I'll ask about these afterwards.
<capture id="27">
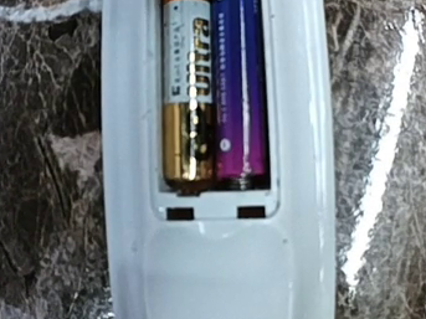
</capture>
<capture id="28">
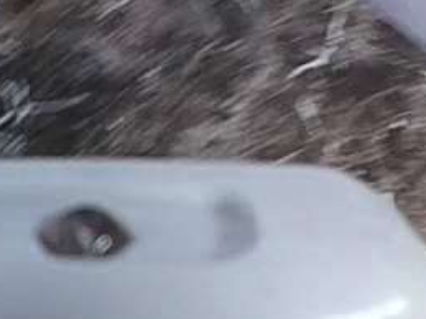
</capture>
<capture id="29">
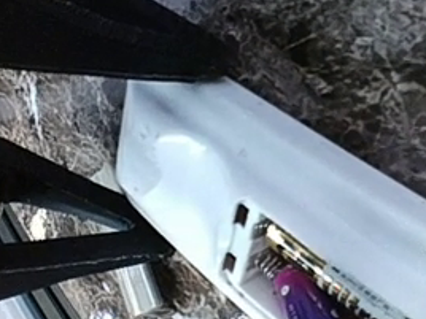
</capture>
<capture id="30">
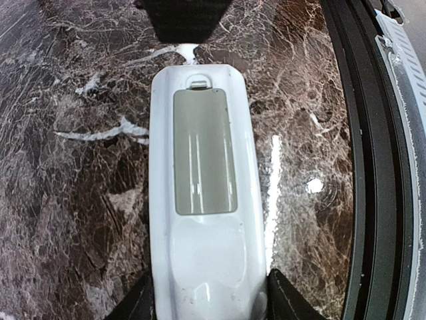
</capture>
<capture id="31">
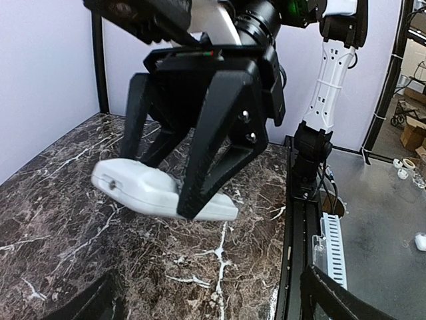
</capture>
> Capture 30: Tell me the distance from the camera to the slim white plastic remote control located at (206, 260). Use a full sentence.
The depth of the slim white plastic remote control located at (206, 260) is 0.082 meters.
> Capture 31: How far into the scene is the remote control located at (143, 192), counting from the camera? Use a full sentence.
In camera coordinates, the remote control located at (143, 192) has a depth of 0.095 meters.
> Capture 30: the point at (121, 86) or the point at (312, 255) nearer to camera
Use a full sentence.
Between the point at (121, 86) and the point at (312, 255), the one closer to the camera is the point at (312, 255).
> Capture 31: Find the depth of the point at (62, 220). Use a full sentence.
In camera coordinates, the point at (62, 220) has a depth of 0.390 meters.
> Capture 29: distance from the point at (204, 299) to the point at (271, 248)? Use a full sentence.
distance from the point at (204, 299) to the point at (271, 248) is roughly 0.062 meters
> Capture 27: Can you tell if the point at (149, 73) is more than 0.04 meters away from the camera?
yes
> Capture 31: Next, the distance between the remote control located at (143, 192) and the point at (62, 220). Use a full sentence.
The 3D distance between the remote control located at (143, 192) and the point at (62, 220) comes to 0.413 meters.
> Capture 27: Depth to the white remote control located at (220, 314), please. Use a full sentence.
The white remote control located at (220, 314) lies at roughly 0.080 meters from the camera.
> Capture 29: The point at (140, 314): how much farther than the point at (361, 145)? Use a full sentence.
The extra depth of the point at (140, 314) over the point at (361, 145) is 0.072 meters.
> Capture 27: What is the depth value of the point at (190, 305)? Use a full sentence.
The distance between the lens and the point at (190, 305) is 0.081 meters.
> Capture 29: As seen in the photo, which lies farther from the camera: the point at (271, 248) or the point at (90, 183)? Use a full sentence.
Of the point at (271, 248) and the point at (90, 183), the more distant from the viewpoint is the point at (90, 183).
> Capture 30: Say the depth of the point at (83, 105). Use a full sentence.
The point at (83, 105) lies at roughly 0.123 meters from the camera.
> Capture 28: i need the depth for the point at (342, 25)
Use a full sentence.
From the lens, the point at (342, 25) is about 0.535 meters away.
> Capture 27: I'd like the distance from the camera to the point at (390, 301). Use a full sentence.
The z-distance from the camera to the point at (390, 301) is 0.098 meters.
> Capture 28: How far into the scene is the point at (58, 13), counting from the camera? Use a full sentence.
The point at (58, 13) sits 0.405 meters from the camera.
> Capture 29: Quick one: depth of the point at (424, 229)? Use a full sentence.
In camera coordinates, the point at (424, 229) has a depth of 0.091 meters.
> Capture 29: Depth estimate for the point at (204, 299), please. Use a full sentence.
The depth of the point at (204, 299) is 0.171 meters.
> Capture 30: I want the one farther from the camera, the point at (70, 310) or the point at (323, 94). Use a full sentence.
From the camera's viewpoint, the farther of the point at (70, 310) and the point at (323, 94) is the point at (323, 94).
